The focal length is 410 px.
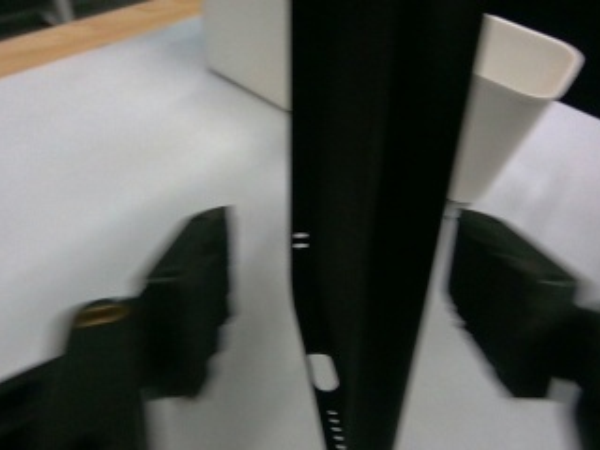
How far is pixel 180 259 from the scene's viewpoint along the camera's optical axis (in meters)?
0.077

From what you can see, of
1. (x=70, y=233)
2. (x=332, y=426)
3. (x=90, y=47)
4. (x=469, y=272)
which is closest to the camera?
(x=469, y=272)

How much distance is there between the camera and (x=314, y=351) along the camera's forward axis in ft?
0.673

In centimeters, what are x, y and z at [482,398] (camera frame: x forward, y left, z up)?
(20.2, -9.2, -8.7)

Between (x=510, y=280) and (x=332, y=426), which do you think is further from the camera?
(x=332, y=426)

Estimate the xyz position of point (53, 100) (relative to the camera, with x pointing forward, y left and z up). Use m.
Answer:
(0.313, 0.190, 0.096)

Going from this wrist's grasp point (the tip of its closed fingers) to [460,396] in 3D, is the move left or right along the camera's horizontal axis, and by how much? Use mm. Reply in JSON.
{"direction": "right", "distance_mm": 69}

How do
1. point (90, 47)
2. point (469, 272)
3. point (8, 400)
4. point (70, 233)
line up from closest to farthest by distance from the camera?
point (8, 400) → point (469, 272) → point (70, 233) → point (90, 47)

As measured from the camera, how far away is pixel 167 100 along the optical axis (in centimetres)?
33.2

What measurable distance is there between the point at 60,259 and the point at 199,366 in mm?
183

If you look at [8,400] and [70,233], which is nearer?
[8,400]

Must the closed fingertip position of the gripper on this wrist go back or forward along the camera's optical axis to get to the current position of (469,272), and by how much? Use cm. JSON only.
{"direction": "back", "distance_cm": 2.2}

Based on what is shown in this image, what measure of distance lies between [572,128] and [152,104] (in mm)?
384

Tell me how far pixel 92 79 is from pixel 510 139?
321mm

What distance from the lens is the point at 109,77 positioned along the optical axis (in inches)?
13.51

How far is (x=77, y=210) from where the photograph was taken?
0.806 feet

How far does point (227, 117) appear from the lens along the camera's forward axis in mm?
328

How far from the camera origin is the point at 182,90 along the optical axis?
343mm

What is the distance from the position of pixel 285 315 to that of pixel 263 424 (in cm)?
5.5

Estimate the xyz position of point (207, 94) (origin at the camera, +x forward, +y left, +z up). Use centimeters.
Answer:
(34.4, 7.8, 11.0)

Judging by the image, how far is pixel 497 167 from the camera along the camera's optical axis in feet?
0.857

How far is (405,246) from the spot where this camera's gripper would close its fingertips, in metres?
0.051

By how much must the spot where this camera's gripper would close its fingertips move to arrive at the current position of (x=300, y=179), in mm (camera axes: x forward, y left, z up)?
(59, 10, 27)

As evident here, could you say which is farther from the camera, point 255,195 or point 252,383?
point 255,195

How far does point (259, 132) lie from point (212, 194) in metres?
0.077

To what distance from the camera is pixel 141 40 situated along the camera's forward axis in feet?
1.283
